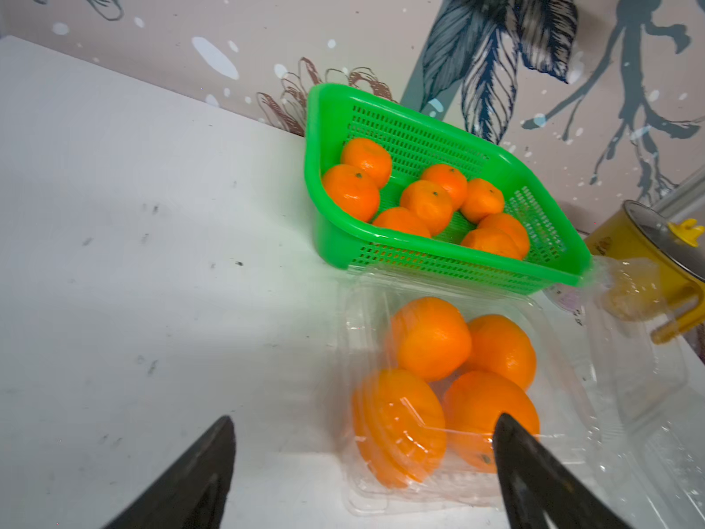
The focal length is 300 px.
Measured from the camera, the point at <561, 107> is 503 millimeters away.
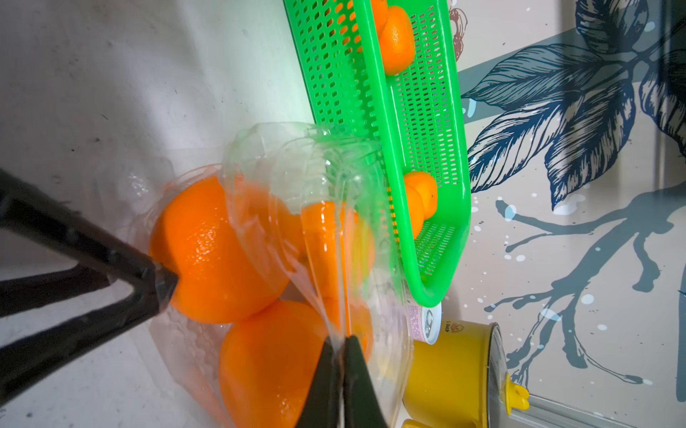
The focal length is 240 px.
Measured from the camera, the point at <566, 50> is 348 millimeters away.
